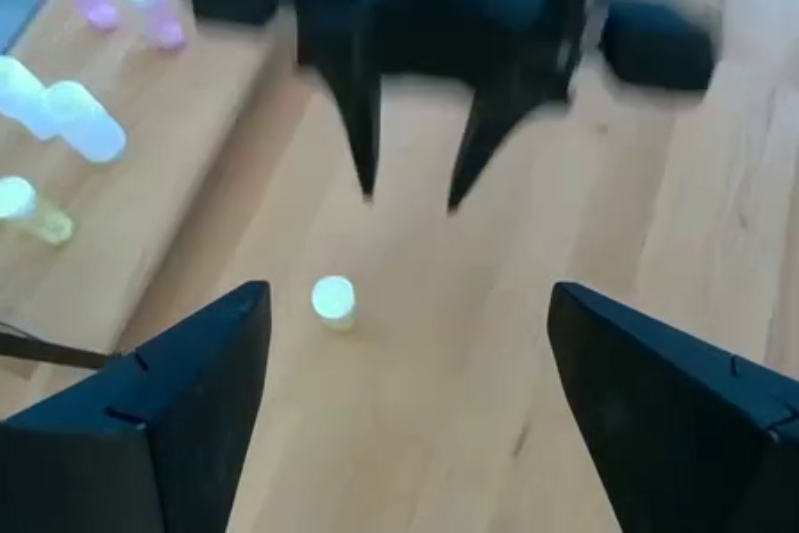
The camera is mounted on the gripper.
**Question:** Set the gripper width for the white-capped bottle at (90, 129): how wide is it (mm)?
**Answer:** roughly 34 mm

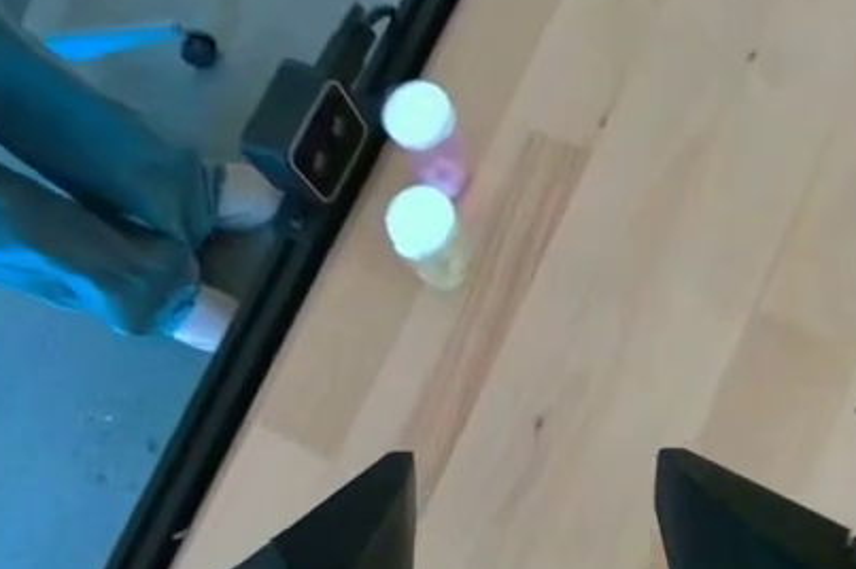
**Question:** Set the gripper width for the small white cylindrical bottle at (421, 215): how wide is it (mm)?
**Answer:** roughly 25 mm

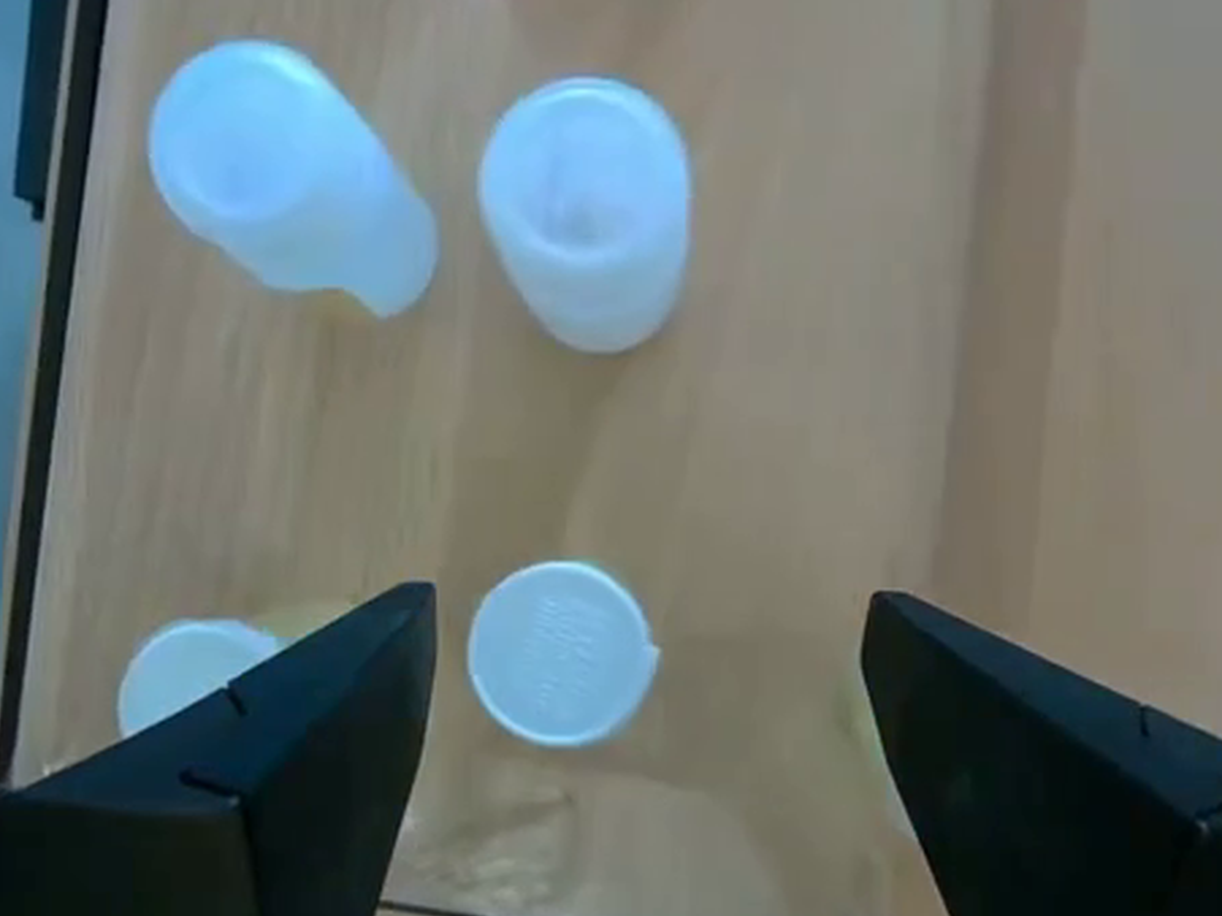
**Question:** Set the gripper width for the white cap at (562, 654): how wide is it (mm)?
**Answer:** roughly 27 mm

